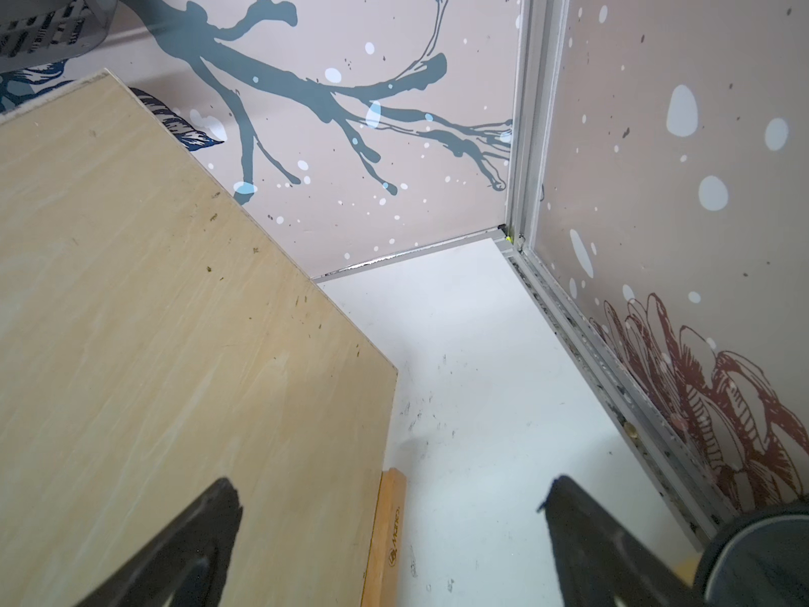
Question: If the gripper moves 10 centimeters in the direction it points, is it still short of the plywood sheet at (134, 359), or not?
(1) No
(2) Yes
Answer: (1) No

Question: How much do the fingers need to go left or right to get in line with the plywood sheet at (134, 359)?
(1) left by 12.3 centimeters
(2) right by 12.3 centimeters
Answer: (1) left by 12.3 centimeters

